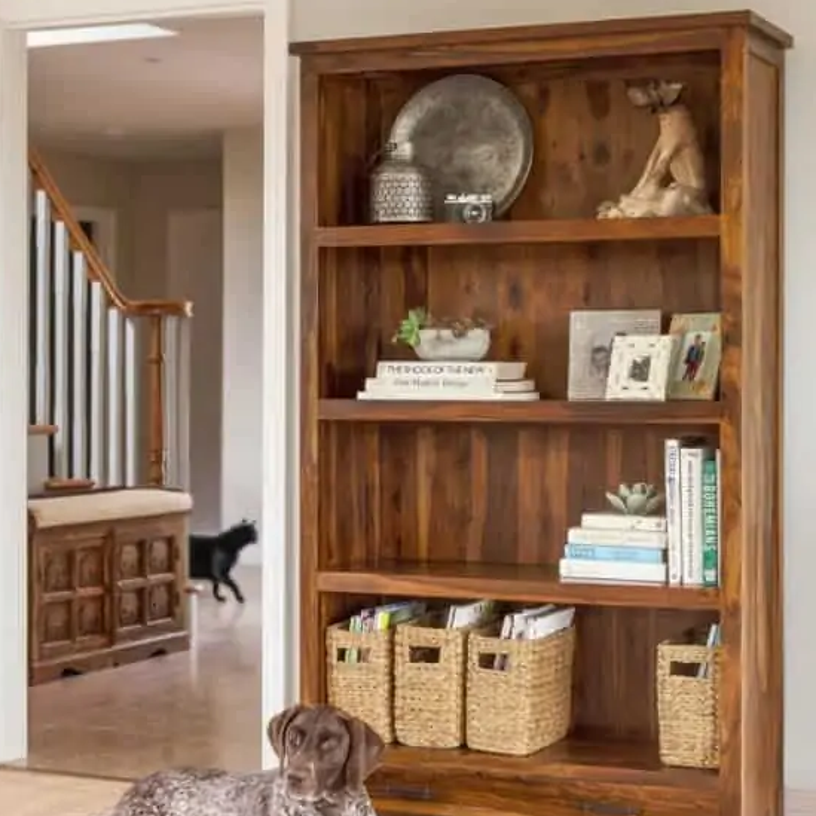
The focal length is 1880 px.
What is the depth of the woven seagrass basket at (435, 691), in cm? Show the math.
Endpoints: (430, 617), (426, 749)
True size: about 31.6 cm
Apparent size = sqrt((430 - 426)^2 + (749 - 617)^2) = 132 px
Depth = focal length * true size / apparent size = 1880 * 31.6 / 132 = 450.1 cm
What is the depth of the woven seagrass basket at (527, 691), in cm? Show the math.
Endpoints: (492, 628), (492, 753)
True size: about 29.5 cm
Apparent size = 753 - 628 = 125 px
Depth = focal length * true size / apparent size = 1880 * 29.5 / 125 = 443.7 cm
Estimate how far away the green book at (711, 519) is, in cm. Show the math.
Endpoints: (711, 455), (711, 586)
True size: about 29.5 cm
Apparent size = 586 - 455 = 131 px
Depth = focal length * true size / apparent size = 1880 * 29.5 / 131 = 423.4 cm
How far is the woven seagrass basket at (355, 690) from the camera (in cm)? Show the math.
Endpoints: (385, 629), (386, 744)
True size: about 27.9 cm
Apparent size = sqrt((386 - 385)^2 + (744 - 629)^2) = 115 px
Depth = focal length * true size / apparent size = 1880 * 27.9 / 115 = 456.1 cm
